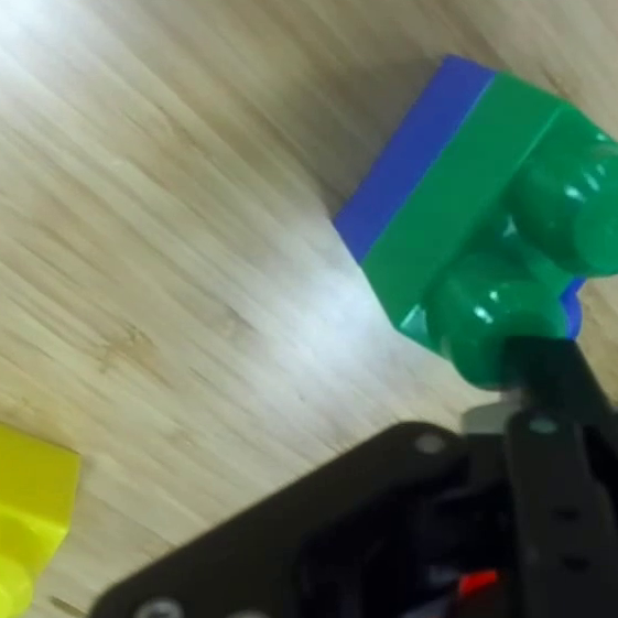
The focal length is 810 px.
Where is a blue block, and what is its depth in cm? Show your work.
Position in the image: (463, 78)
Edges: (347, 245), (473, 62)
Span in pixels = √((473 - 347)² + (245 - 62)²) = 222 px
True span ≈ 6.2 cm
Depth = focal length × true span / span in pixels = 810 × 6.2 / 222 = 22.6 cm
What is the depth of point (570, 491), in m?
0.102
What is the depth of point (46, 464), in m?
0.251
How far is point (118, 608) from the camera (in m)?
0.086
